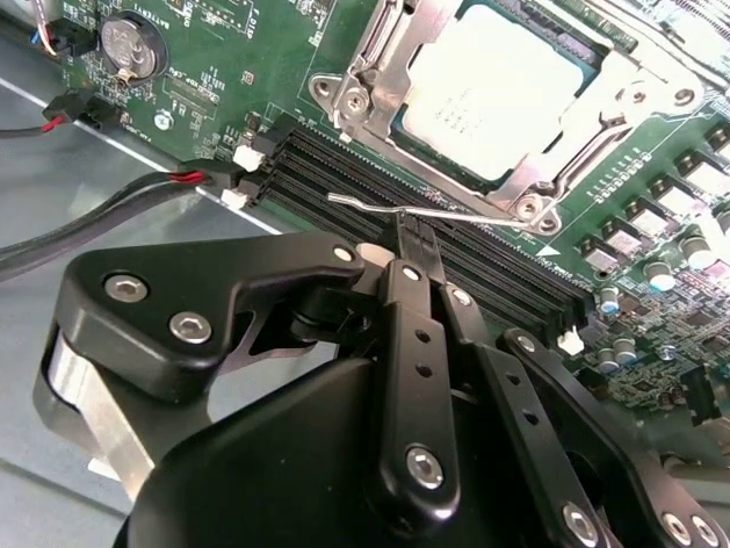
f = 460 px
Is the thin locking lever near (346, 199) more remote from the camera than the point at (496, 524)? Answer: Yep
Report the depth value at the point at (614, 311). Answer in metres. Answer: 0.177 m
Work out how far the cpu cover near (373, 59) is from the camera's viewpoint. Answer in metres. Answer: 0.138 m
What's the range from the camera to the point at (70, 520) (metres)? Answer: 0.112 m
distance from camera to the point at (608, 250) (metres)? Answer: 0.163 m
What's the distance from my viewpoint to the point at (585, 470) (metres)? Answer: 0.095 m
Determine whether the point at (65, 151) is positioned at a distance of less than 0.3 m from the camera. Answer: Yep
